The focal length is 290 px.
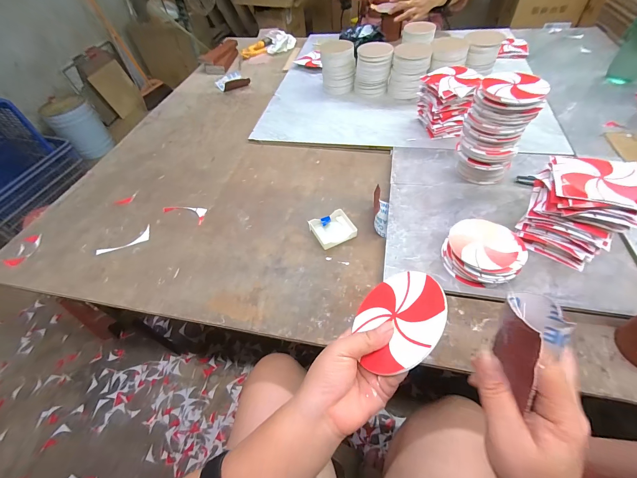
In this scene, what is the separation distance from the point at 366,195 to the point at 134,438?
108.9cm

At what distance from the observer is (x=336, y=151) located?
756 mm

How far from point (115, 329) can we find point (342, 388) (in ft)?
4.05

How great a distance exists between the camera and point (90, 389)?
107.5 centimetres

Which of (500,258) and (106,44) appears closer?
(500,258)

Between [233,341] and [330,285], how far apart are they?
78.2 centimetres

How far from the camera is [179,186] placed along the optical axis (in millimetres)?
709

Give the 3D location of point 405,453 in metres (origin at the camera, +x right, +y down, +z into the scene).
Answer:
(0.127, 0.315, 0.427)

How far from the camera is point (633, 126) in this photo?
0.69 m

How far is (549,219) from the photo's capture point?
1.523 feet

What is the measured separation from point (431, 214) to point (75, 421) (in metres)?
1.35

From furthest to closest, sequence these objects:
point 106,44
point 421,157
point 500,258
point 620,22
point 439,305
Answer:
point 106,44
point 620,22
point 421,157
point 500,258
point 439,305

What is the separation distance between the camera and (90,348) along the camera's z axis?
1.17 m

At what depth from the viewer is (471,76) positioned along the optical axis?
0.67m

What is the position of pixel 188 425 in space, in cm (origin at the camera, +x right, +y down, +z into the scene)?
(-43.7, 62.8, 98.0)

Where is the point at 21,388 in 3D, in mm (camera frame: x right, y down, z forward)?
(-1116, 564, 1096)

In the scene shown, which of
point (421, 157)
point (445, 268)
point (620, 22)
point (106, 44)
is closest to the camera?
point (445, 268)

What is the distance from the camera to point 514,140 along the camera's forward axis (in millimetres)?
528

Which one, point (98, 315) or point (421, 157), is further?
point (98, 315)

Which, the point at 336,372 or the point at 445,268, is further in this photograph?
the point at 445,268

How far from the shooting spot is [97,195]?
71.5cm

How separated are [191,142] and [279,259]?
509 millimetres

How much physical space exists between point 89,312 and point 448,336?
47.10 inches
